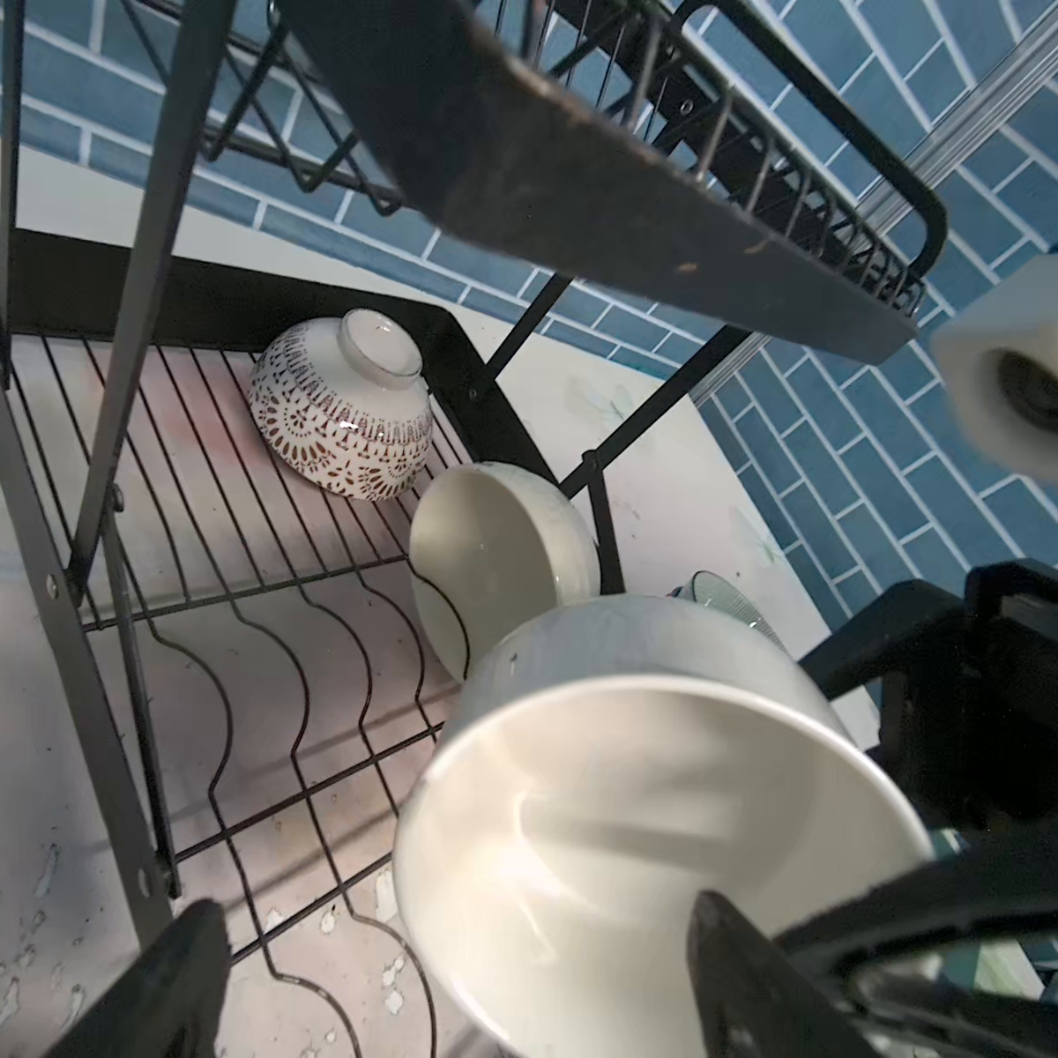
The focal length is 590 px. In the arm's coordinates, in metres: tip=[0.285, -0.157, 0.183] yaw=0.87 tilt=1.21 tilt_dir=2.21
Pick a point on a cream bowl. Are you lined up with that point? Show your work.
Cream bowl: pixel (497, 558)
Going straight down, the gripper lands at: (182, 1019)
Gap right in the image ~ 0.090 m
Gap up in the image ~ 0.179 m
Image right, in the arm's axes = (cos(yaw), sin(yaw)) = (cos(0.87), sin(0.87)) = (0.645, 0.764)
Image up, in the arm's axes = (-sin(yaw), cos(yaw)) = (-0.764, 0.645)
Move = gap right * image right + gap up * image up = 0.090 * (0.645, 0.764) + 0.179 * (-0.764, 0.645) = (-0.079, 0.184) m
Goal = tip + move = (0.285, -0.157) + (-0.079, 0.184) = (0.206, 0.027) m
Length of the move = sqrt((-0.079)**2 + 0.184**2) = 0.200 m
Lined up (within 0.02 m)? 0.200 >= 0.02, so no
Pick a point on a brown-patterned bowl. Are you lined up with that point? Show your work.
Brown-patterned bowl: pixel (342, 412)
Going straight down, the gripper lands at: (182, 1019)
Gap right in the image ~ 0.000 m
Gap up in the image ~ 0.242 m
Image right, in the arm's axes = (cos(yaw), sin(yaw)) = (cos(0.87), sin(0.87)) = (0.645, 0.764)
Image up, in the arm's axes = (-sin(yaw), cos(yaw)) = (-0.764, 0.645)
Move = gap right * image right + gap up * image up = 0.000 * (0.645, 0.764) + 0.242 * (-0.764, 0.645) = (-0.185, 0.156) m
Goal = tip + move = (0.285, -0.157) + (-0.185, 0.156) = (0.100, -0.001) m
Length of the move = sqrt((-0.185)**2 + 0.156**2) = 0.242 m
Lined up (within 0.02 m)? 0.242 >= 0.02, so no
